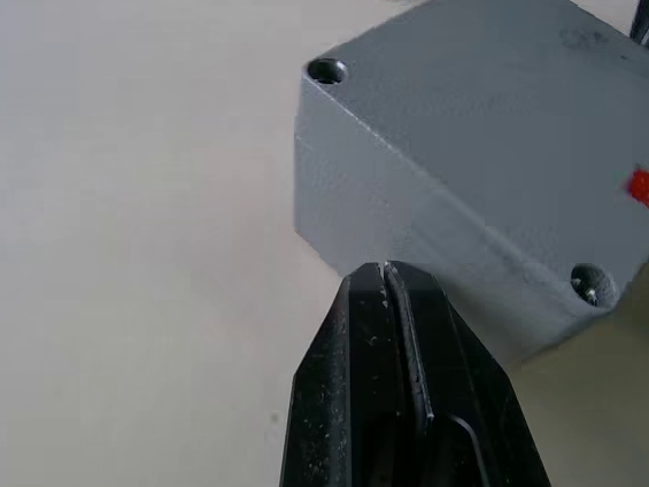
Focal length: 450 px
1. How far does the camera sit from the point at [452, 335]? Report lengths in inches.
Roughly 2.9 inches
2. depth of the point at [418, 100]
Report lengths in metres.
Roughly 0.088 metres
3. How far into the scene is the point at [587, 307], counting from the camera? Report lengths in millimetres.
Roughly 71 millimetres
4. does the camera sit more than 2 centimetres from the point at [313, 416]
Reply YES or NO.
YES
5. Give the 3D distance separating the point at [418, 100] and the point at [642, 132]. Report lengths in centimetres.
Roughly 5.0 centimetres
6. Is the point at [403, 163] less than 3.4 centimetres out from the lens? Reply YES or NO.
NO
